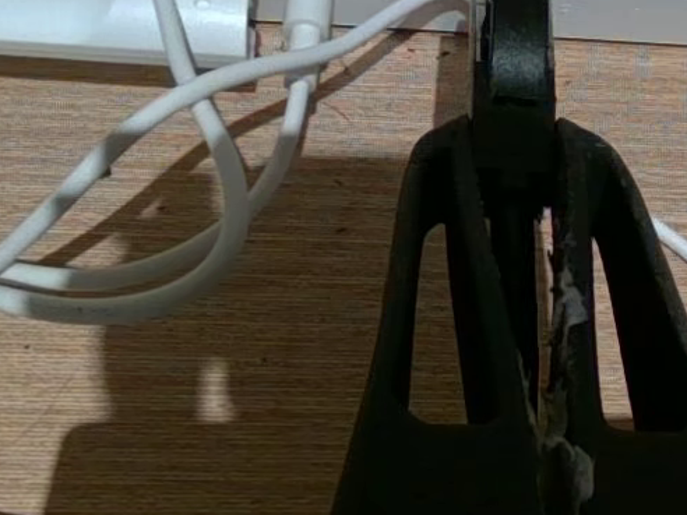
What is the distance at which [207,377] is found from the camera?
14.6 centimetres

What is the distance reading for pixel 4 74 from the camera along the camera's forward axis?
16.9cm

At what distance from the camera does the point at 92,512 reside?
138 millimetres

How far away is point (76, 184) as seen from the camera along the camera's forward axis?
0.138 meters

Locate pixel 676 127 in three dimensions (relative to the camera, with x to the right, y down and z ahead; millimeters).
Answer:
(63, -25, 166)

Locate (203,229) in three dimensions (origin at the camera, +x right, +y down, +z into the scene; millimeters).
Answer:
(-23, -5, 155)

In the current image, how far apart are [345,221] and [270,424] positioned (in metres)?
0.037

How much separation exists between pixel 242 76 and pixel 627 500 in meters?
0.078

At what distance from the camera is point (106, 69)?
170mm

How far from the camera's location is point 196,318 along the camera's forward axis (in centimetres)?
15.0

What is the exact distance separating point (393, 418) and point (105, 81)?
110mm

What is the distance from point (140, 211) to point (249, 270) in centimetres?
2.2

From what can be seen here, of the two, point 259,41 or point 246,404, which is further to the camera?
point 259,41

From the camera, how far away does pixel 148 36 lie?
14.3cm

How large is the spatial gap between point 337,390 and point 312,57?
5.2 centimetres

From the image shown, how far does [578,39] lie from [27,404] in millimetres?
118

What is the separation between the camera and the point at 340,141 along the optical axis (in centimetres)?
16.4

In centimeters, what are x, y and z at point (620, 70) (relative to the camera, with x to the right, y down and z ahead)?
(5.4, -3.7, 17.1)

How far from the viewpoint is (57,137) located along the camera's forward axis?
0.164 metres
